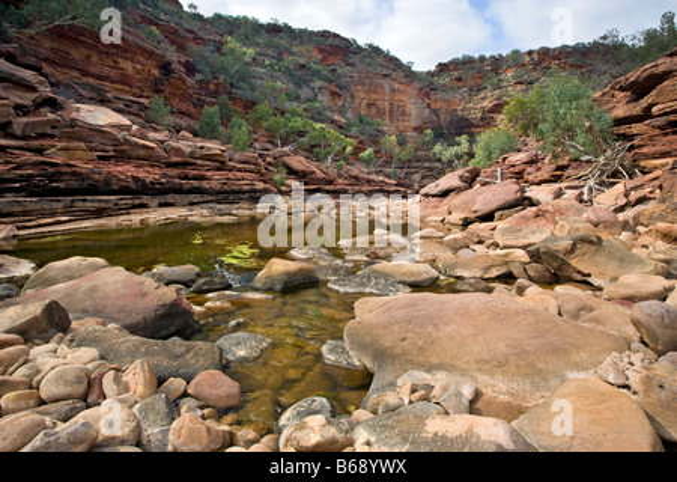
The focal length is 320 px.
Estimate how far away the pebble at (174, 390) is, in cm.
239.3
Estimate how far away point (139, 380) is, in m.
2.279
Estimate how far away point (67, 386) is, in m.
2.074
